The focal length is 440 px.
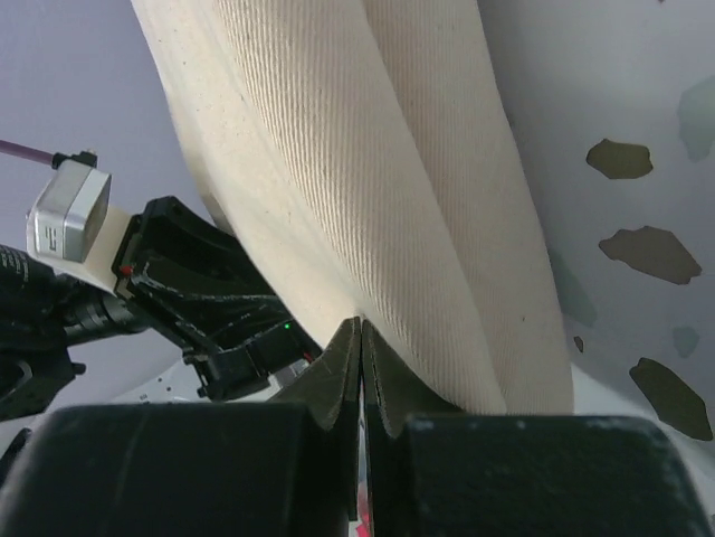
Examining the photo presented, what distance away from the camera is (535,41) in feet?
0.292

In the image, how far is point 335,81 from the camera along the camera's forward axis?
84 millimetres

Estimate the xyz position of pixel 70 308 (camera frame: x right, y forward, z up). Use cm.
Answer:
(-20.9, 30.7, -2.3)

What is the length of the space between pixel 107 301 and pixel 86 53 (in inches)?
17.95

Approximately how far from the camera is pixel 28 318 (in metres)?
0.288

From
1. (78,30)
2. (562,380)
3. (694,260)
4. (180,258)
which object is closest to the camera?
(694,260)

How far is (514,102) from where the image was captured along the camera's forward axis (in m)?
0.101

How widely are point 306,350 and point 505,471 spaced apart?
614 mm

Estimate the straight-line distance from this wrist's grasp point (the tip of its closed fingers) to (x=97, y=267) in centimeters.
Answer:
19.6

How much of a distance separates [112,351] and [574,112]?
868 mm

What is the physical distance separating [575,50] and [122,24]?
2.231 ft

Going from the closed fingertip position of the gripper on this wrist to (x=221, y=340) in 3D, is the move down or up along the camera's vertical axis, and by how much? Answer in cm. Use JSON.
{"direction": "down", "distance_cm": 3.0}

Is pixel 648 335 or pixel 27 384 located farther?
pixel 27 384

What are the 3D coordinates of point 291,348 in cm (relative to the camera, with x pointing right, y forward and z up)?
(-10.7, 62.3, -10.3)

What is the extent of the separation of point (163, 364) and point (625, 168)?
89.5 cm

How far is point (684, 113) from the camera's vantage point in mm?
71

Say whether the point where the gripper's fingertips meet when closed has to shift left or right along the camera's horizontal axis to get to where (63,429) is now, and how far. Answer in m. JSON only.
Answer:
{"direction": "left", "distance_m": 0.022}

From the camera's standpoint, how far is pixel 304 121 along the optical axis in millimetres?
87

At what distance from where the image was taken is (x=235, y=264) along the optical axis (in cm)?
32.0

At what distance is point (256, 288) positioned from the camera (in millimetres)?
308

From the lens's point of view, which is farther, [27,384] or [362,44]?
[27,384]

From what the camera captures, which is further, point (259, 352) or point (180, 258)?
point (259, 352)

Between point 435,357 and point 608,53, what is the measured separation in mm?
65

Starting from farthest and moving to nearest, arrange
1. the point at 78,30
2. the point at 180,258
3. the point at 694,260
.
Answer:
the point at 78,30 → the point at 180,258 → the point at 694,260

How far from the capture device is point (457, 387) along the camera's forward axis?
9.0 centimetres

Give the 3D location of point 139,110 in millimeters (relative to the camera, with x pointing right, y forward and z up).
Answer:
(-333, 637, 242)

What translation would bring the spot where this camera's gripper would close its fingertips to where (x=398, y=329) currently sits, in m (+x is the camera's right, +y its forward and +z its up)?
(0.008, -0.055, 0.006)
